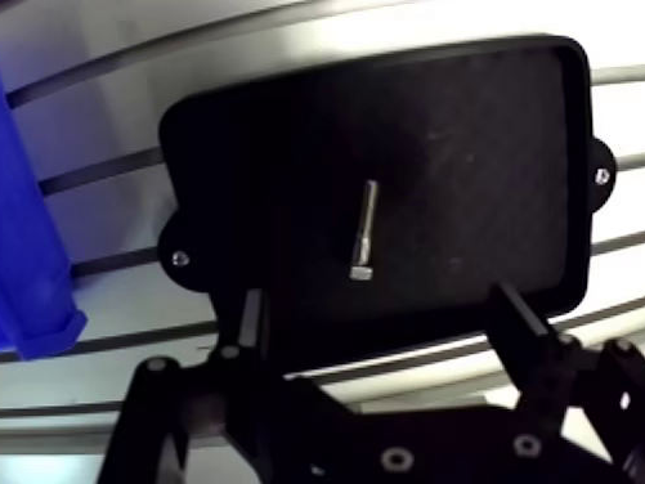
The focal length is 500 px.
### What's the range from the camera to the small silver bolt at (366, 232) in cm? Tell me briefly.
The depth is 23.0 centimetres.

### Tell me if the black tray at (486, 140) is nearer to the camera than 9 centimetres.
nope

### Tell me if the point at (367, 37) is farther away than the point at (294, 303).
nope

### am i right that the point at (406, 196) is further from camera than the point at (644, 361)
yep

